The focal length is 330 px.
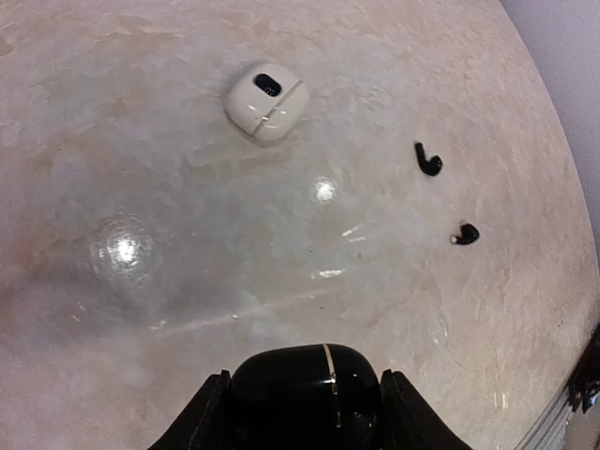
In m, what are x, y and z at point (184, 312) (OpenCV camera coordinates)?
(-0.065, 0.048, 0.172)

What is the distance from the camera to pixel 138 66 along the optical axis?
18.2 cm

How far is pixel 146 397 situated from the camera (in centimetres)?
15.4

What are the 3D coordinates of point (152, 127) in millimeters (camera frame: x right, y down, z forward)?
(-90, -60, 181)

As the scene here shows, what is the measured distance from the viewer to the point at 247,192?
0.653 ft

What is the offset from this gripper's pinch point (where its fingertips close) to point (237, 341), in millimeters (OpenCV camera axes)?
(-38, 16, 87)

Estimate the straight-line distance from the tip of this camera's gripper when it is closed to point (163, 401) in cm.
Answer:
11.1

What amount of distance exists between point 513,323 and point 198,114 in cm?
35.3

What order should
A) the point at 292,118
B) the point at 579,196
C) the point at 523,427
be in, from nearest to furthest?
the point at 292,118 < the point at 523,427 < the point at 579,196

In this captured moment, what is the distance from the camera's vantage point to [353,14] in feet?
0.89

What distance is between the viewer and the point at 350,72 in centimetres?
25.2

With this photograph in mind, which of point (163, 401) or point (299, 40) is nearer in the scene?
point (163, 401)

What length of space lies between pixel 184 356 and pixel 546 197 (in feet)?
1.53

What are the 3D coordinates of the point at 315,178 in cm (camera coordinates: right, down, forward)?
(1.0, -3.1, 22.0)

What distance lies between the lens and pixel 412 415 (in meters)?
0.07

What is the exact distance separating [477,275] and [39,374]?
1.123 feet

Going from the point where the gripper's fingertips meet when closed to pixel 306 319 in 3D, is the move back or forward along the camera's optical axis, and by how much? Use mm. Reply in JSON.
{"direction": "forward", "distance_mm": 106}

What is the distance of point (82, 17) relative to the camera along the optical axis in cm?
16.8

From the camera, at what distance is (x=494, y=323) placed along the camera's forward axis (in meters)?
0.28

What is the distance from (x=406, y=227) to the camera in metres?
0.25

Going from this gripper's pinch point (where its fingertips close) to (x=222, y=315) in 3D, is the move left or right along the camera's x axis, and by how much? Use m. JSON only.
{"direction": "left", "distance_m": 0.046}

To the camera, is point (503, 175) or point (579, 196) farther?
point (579, 196)

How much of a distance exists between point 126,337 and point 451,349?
0.24 meters

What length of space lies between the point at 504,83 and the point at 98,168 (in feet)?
1.60

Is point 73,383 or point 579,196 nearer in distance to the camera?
point 73,383

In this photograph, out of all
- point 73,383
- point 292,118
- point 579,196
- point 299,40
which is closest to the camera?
point 73,383

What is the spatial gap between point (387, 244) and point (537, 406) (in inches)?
13.05
